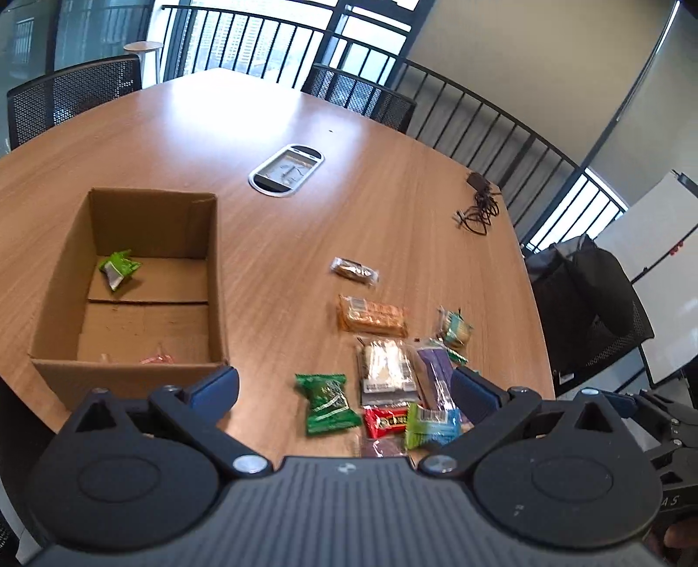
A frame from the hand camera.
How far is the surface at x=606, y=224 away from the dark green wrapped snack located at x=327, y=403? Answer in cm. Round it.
234 cm
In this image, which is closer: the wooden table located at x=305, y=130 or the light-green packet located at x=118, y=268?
the light-green packet
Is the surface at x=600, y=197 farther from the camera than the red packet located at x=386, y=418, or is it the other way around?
the surface at x=600, y=197
